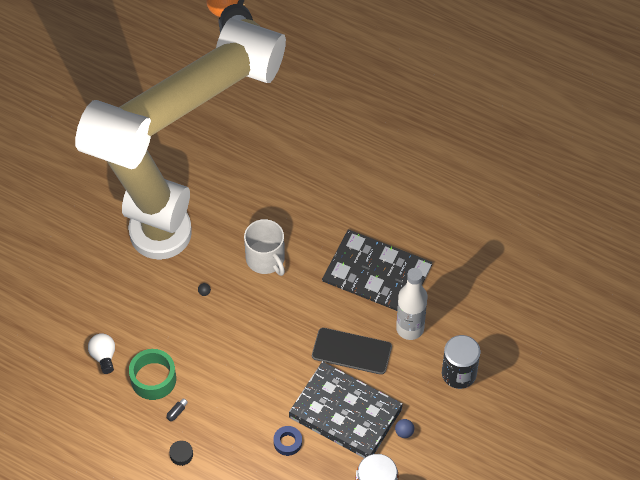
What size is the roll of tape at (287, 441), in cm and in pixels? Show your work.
Real span ≈ 6.2 cm
Edge pixels: (287, 426), (287, 455)
Apparent span = 455 - 426 = 29 px
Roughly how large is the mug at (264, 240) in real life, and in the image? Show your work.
Real span ≈ 11.7 cm
Edge pixels: (264, 219), (264, 273)
Apparent span = 273 - 219 = 54 px
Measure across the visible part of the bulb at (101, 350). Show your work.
Real span ≈ 7.3 cm
Edge pixels: (101, 334), (101, 369)
Apparent span = 369 - 334 = 35 px
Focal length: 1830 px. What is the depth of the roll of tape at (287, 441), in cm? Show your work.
Depth = focal length * real span / apparent span = 1830 * 6.2 / 29 = 391.2 cm
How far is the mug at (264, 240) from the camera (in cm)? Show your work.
Depth = focal length * real span / apparent span = 1830 * 11.7 / 54 = 396.5 cm
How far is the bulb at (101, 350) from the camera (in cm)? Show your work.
Depth = focal length * real span / apparent span = 1830 * 7.3 / 35 = 381.7 cm
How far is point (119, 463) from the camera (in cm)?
376.3
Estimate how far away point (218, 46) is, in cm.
366.8
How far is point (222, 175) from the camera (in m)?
4.121
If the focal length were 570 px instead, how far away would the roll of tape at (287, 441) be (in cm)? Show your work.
Depth = focal length * real span / apparent span = 570 * 6.2 / 29 = 121.9 cm
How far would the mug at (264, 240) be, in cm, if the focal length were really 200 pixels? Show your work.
Depth = focal length * real span / apparent span = 200 * 11.7 / 54 = 43.3 cm
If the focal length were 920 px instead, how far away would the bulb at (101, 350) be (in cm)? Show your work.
Depth = focal length * real span / apparent span = 920 * 7.3 / 35 = 191.9 cm
